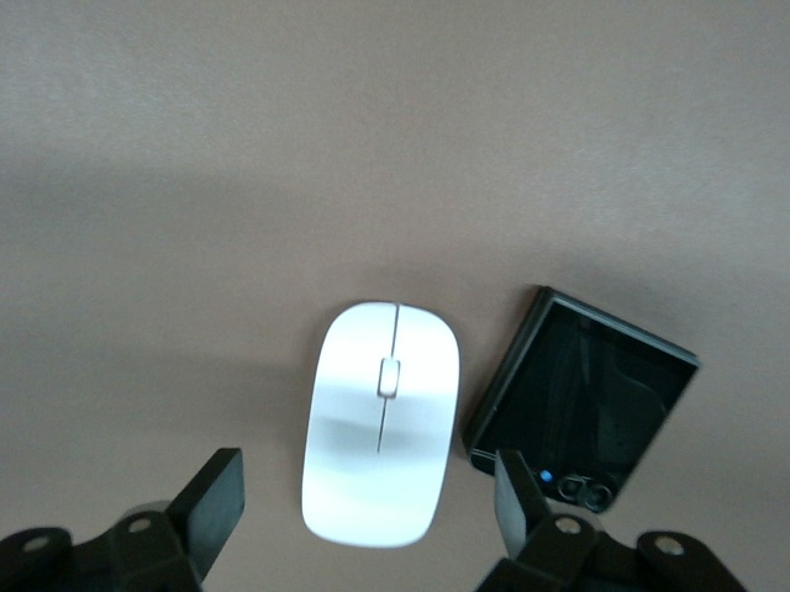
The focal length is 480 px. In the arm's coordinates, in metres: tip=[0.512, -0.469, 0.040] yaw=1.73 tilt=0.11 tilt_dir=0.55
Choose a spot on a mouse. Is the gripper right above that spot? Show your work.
Mouse: pixel (384, 424)
Going straight down, the gripper lands at: (369, 451)
Offset right in the picture ≈ 0.007 m
Offset up in the picture ≈ 0.010 m
Picture right, in the arm's axes = (cos(yaw), sin(yaw)) = (cos(1.73), sin(1.73)) = (-0.159, 0.987)
Picture up, in the arm's axes = (-sin(yaw), cos(yaw)) = (-0.987, -0.159)
Move = offset right × picture right + offset up × picture up = 0.007 × (-0.159, 0.987) + 0.010 × (-0.987, -0.159) = (-0.011, 0.005) m
New position = tip + move = (0.512, -0.469) + (-0.011, 0.005) = (0.501, -0.464) m
Length of the move = √((-0.011)² + 0.005²) = 0.012 m
Lined up (within 0.02 m)? 0.012 < 0.02, so yes
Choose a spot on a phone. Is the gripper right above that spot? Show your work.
Phone: pixel (579, 395)
Going straight down, the gripper lands at: (369, 451)
Offset right in the picture ≈ 0.085 m
Offset up in the picture ≈ 0.017 m
Picture right, in the arm's axes = (cos(yaw), sin(yaw)) = (cos(1.73), sin(1.73)) = (-0.159, 0.987)
Picture up, in the arm's axes = (-sin(yaw), cos(yaw)) = (-0.987, -0.159)
Move = offset right × picture right + offset up × picture up = 0.085 × (-0.159, 0.987) + 0.017 × (-0.987, -0.159) = (-0.030, 0.081) m
New position = tip + move = (0.512, -0.469) + (-0.030, 0.081) = (0.482, -0.388) m
Length of the move = √((-0.030)² + 0.081²) = 0.086 m
Lined up (within 0.02 m)? 0.086 ≥ 0.02, so no
